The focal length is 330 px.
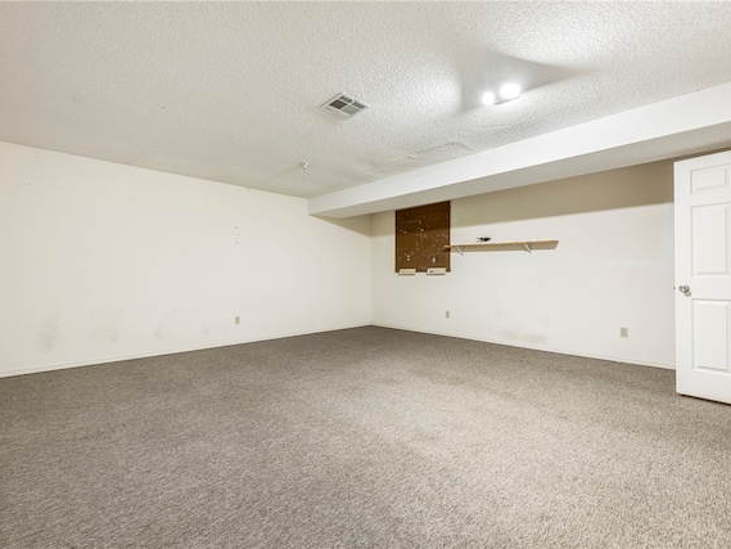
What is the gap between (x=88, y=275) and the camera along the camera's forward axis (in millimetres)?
3815

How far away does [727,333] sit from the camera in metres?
2.66

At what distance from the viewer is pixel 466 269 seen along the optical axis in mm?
5475

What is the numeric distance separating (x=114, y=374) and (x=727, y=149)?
6.24 meters

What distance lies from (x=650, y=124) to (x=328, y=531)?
3534mm

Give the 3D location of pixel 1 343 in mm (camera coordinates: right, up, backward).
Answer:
(-3744, -715, -3332)

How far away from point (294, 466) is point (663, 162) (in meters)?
4.78

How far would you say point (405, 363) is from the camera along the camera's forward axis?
12.9 feet

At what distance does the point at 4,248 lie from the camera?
11.0ft

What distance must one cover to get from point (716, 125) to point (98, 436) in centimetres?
481

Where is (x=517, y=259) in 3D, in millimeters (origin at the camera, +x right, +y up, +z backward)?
(2261, 229, -4869)

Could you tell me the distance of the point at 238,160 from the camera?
3.91 meters

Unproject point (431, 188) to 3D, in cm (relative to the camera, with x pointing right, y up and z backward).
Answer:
(83, 109, -412)

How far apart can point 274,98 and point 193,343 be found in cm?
363

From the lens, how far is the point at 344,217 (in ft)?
21.5

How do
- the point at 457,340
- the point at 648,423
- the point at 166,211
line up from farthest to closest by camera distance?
the point at 457,340
the point at 166,211
the point at 648,423

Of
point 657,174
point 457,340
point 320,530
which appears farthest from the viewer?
point 457,340

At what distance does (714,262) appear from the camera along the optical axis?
2714 millimetres

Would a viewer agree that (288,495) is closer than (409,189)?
Yes

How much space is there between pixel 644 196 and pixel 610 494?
361 centimetres

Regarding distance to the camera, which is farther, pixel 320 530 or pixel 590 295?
pixel 590 295

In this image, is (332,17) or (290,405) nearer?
(332,17)

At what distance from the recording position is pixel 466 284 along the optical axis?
5451 mm
